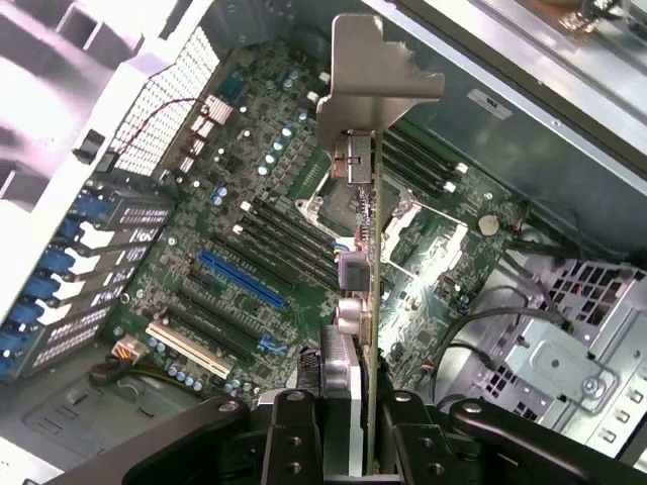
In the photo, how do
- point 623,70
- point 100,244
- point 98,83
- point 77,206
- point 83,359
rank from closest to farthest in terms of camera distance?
point 77,206, point 100,244, point 83,359, point 98,83, point 623,70

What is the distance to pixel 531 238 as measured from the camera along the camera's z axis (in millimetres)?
394

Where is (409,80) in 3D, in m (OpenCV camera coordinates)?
(0.019, -0.037, 0.087)

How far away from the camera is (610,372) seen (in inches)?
12.04

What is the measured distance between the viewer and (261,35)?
0.998ft

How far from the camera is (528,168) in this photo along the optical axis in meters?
0.308

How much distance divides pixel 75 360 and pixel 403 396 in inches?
12.63

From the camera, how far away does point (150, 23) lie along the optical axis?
37.6cm

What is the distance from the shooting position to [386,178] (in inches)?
14.52

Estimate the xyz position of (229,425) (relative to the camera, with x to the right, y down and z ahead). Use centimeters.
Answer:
(-2.2, 4.2, 9.3)

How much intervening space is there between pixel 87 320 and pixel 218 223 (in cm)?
13.6

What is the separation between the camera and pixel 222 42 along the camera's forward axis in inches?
11.97

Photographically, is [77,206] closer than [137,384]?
Yes

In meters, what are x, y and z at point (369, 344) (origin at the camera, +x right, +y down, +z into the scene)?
(0.015, 0.030, 0.125)

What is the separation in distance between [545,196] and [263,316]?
274 mm

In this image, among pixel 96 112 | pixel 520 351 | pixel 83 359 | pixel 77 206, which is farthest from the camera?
pixel 83 359

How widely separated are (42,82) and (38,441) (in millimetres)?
316

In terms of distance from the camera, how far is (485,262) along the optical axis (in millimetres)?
379

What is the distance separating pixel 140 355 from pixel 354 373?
301 mm

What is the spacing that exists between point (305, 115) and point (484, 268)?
0.725ft

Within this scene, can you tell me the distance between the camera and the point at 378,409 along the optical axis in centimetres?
11.2

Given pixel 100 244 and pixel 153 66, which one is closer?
pixel 153 66

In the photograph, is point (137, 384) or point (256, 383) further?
point (256, 383)
